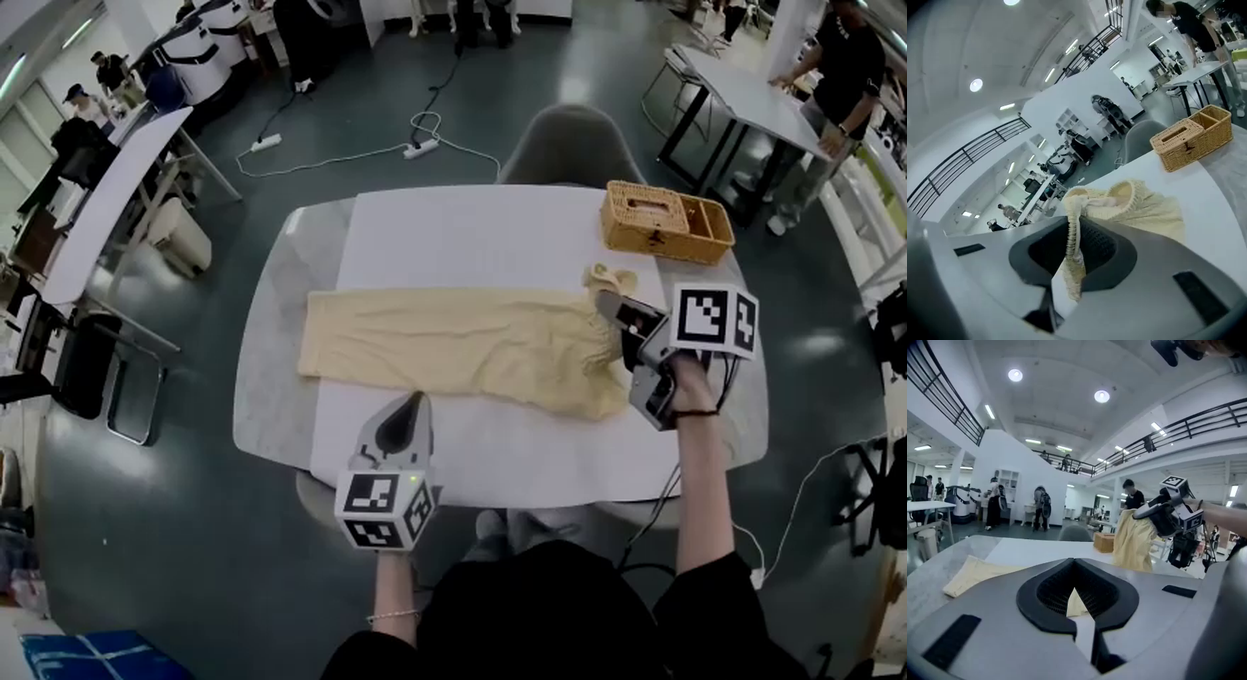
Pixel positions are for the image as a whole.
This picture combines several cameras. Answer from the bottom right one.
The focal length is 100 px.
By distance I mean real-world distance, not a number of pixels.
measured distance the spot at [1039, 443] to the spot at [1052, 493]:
6.00 m.
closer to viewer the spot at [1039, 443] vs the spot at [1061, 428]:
The spot at [1061, 428].
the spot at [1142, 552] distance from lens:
0.24 m.
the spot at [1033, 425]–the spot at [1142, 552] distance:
8.36 m.
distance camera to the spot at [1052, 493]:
3.94 m.
